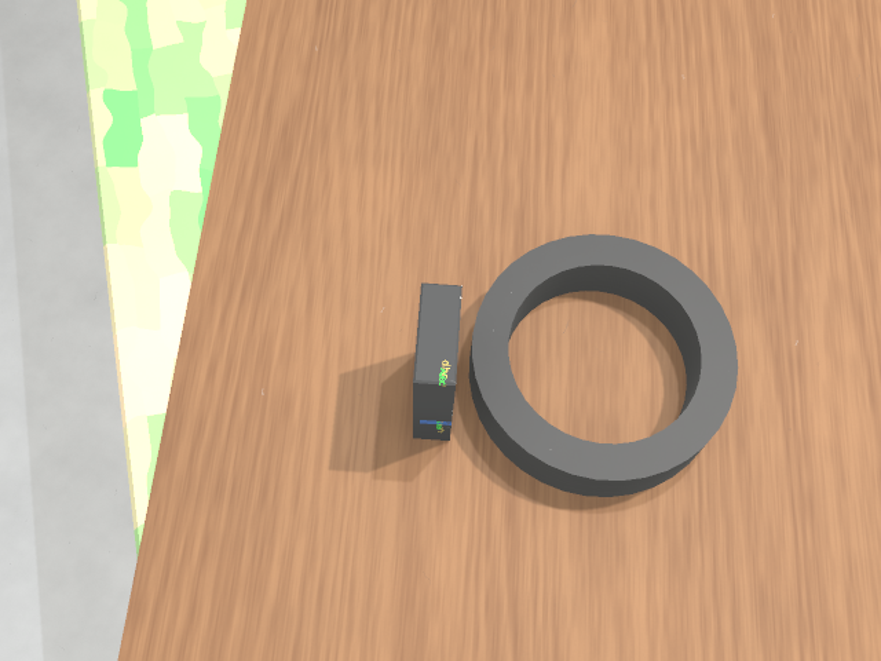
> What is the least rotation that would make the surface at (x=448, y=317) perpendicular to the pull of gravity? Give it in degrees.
roughly 0°
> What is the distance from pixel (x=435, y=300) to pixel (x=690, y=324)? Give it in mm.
roughly 112 mm
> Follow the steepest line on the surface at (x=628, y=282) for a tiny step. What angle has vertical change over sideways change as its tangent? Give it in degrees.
roughly 90°
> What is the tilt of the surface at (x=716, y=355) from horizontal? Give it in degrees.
roughly 0°
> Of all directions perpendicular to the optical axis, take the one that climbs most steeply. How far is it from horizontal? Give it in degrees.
roughly 24°
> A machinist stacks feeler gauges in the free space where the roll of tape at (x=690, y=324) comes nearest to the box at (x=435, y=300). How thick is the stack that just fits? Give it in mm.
roughly 6 mm
